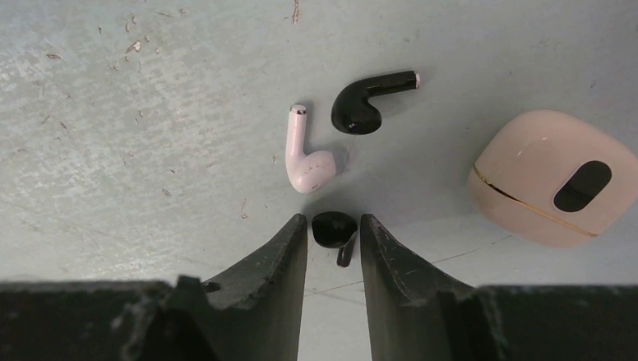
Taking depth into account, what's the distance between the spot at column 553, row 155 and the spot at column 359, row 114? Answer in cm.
Straight line: 6.2 centimetres.
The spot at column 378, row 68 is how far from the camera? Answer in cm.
Its depth is about 11.7 centimetres.
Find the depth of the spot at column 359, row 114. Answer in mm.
Somewhere near 112 millimetres.
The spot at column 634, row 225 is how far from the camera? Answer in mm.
I'd estimate 144 millimetres.
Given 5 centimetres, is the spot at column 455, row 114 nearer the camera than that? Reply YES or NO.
NO
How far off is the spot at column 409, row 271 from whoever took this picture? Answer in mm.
It's about 84 millimetres away.
